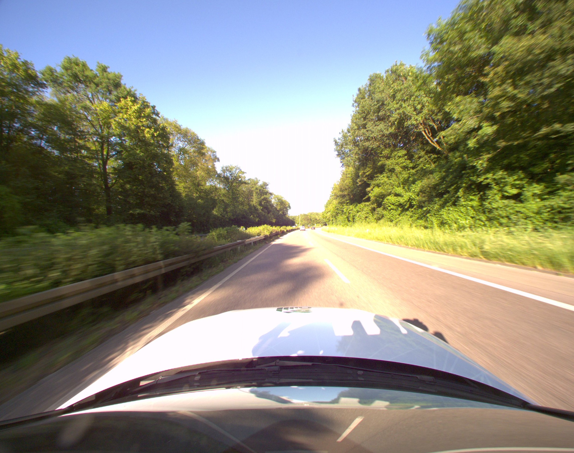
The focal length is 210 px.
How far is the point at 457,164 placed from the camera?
1520cm

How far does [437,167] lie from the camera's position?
18.5 meters

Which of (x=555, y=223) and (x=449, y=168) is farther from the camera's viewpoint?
(x=449, y=168)

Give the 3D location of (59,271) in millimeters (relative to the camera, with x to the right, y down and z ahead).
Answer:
(-3317, 649, 3083)

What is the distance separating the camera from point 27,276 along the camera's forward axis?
2.83 m

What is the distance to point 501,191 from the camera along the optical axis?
487 inches

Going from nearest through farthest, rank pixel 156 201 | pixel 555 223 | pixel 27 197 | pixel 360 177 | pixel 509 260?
1. pixel 509 260
2. pixel 555 223
3. pixel 27 197
4. pixel 156 201
5. pixel 360 177

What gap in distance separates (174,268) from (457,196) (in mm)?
18585

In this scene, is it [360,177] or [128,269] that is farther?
[360,177]

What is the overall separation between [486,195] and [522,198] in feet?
12.5

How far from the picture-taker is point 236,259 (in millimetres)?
9682

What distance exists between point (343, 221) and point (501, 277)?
50.4 metres

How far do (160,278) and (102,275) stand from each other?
2.38 meters

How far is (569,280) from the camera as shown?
570 centimetres

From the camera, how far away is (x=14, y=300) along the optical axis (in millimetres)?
2408

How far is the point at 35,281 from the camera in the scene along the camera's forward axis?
2778mm

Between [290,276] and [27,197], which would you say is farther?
[27,197]

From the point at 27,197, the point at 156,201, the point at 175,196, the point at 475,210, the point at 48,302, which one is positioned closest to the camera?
the point at 48,302

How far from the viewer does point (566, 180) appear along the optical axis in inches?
370

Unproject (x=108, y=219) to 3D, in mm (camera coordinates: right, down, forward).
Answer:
(-21316, -655, 25132)

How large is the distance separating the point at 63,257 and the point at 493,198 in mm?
18244

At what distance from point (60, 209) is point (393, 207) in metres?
36.7

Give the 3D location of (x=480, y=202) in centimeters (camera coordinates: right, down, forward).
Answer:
(1239, -149, 1403)
